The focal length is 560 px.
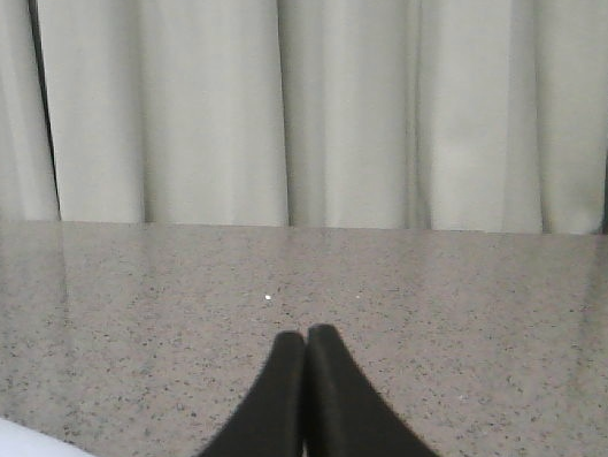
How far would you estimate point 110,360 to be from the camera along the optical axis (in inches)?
14.02

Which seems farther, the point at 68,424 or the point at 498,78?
the point at 498,78

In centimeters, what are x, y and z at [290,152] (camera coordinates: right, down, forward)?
(-1.6, -8.7, 63.9)

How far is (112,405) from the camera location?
312mm

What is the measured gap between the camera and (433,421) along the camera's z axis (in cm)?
30.0

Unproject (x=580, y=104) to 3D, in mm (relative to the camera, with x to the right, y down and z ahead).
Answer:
(304, -136, 617)

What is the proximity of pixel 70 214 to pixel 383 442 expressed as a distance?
64.2cm

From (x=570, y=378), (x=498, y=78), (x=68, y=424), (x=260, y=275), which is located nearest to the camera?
(x=68, y=424)

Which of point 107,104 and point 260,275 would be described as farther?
point 107,104

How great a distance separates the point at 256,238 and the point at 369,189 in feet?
0.467

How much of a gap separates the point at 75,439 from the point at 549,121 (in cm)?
56.4

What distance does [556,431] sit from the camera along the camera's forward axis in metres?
0.294

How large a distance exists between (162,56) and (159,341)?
1.158 feet

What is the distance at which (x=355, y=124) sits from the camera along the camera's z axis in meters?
0.617

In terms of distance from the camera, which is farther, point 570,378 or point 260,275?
point 260,275

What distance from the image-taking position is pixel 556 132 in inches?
24.76

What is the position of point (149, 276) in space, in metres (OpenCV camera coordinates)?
(-0.134, 0.042, 0.491)

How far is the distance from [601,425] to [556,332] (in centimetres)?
10.9

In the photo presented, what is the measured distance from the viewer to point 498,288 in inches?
18.84

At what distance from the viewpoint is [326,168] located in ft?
2.088

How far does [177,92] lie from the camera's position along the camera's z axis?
62.0 centimetres

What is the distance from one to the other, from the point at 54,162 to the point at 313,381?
638 millimetres

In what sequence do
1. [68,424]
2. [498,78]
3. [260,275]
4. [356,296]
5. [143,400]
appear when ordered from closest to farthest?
[68,424]
[143,400]
[356,296]
[260,275]
[498,78]
